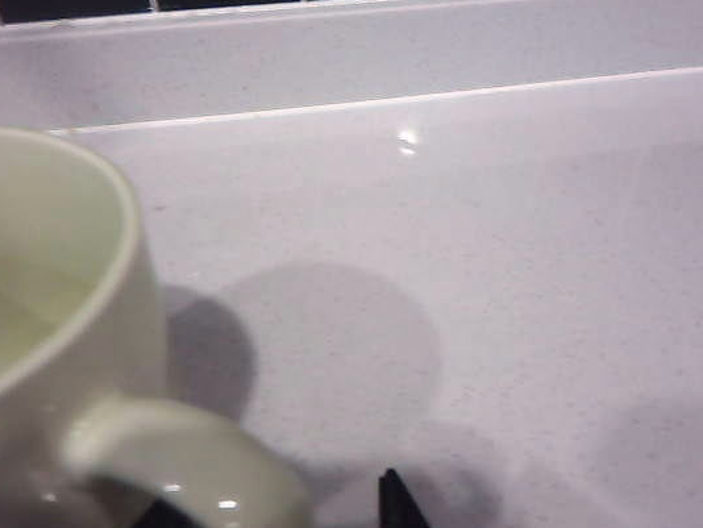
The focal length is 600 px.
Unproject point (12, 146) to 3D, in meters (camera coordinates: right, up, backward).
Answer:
(-0.074, 0.026, -0.132)

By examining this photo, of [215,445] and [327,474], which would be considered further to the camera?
[327,474]

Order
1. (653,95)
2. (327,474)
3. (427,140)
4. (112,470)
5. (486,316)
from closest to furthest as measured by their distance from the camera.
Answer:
(112,470)
(327,474)
(486,316)
(427,140)
(653,95)

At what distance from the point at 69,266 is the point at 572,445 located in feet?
0.48

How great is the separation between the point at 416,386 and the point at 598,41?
0.861 feet

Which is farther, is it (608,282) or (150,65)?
(150,65)

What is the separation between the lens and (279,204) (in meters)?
0.27

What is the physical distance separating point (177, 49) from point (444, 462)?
251 millimetres

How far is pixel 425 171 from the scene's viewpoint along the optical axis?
0.29m

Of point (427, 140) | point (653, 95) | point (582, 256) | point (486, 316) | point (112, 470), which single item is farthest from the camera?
point (653, 95)

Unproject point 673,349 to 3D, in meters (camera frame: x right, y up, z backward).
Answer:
(0.108, -0.029, -0.202)

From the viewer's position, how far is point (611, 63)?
0.36 m

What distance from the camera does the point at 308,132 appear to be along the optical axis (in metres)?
0.33

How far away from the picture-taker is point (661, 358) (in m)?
0.20

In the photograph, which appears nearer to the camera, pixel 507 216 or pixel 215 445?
pixel 215 445

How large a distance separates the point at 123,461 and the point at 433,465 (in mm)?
102

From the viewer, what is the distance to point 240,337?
0.691ft

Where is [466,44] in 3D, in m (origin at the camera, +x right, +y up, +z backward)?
(0.065, 0.124, -0.338)

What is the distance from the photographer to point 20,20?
12.06 inches

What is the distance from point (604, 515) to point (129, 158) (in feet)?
0.86

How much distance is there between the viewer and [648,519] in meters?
0.16

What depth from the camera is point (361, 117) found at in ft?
1.11

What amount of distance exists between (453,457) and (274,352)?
0.226 feet
